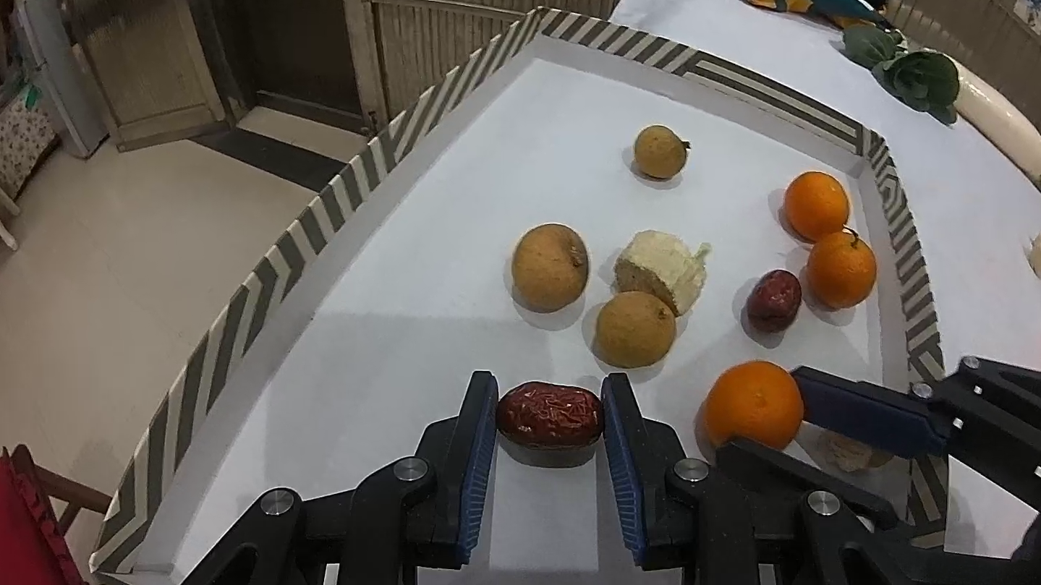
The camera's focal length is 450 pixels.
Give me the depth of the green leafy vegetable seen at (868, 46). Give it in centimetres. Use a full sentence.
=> The distance between the lens and the green leafy vegetable seen at (868, 46) is 34 cm.
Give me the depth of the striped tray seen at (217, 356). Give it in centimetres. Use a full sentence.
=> The distance between the lens and the striped tray seen at (217, 356) is 10 cm.
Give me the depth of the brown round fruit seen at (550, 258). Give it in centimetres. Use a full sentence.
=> The distance between the lens and the brown round fruit seen at (550, 258) is 14 cm.
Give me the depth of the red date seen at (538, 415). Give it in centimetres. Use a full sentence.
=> The distance between the lens and the red date seen at (538, 415) is 11 cm.
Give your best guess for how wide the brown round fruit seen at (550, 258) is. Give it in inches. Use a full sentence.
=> The real-world width of the brown round fruit seen at (550, 258) is close to 1 in.
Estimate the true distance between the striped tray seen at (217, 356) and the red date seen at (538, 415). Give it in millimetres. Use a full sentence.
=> Measured point to point, the striped tray seen at (217, 356) and the red date seen at (538, 415) are 93 mm apart.
